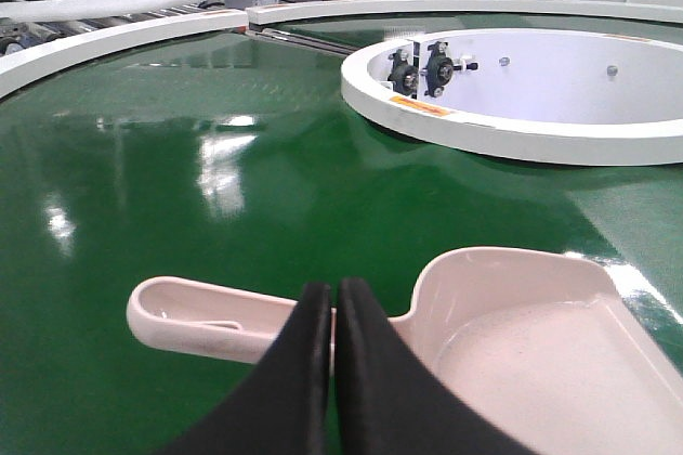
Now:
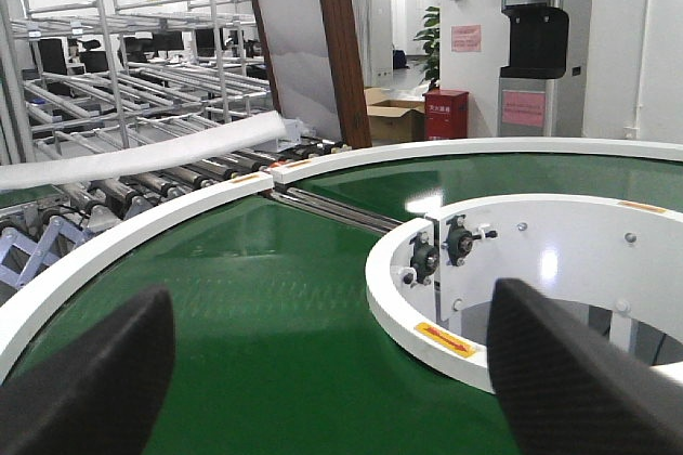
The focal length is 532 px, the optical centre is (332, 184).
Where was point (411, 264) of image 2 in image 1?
[389, 80]
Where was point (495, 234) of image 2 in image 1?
[476, 66]
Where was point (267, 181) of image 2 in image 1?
[241, 17]
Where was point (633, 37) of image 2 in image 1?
out of view
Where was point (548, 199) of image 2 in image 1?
[533, 33]
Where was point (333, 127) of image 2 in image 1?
out of view
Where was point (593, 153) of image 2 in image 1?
[581, 14]
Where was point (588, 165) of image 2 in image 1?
[575, 22]
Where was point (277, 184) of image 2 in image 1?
[252, 24]
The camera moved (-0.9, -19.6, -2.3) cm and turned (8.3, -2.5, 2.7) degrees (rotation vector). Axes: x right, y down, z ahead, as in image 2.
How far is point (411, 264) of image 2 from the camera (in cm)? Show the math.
In image 1: (389, 80)
Lens distortion: small
Corrected for the turn = (389, 80) rotated by (-8.3, 2.5, -2.7) degrees = (408, 155)
Disparity in y = 155 - 264 = -109 px
Pixels from centre = 155 - 184 = -29 px
Depth = (focal length * move down - pixels from centre * move ahead) / disparity = (532 * (-19.6) - (-29) * (-2.3)) / (-109) = (-10427.2 - 66.7) / (-109) = -10493.9 / (-109) = 96.3 cm
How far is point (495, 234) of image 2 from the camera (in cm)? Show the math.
In image 1: (476, 66)
Lens distortion: small
Corrected for the turn = (476, 66) rotated by (-8.3, 2.5, -2.7) degrees = (494, 137)
Disparity in y = 137 - 234 = -97 px
Pixels from centre = 137 - 184 = -47 px
Depth = (focal length * move down - pixels from centre * move ahead) / disparity = (532 * (-19.6) - (-47) * (-2.3)) / (-97) = (-10427.2 - 108.1) / (-97) = -10535.3 / (-97) = 108.6 cm
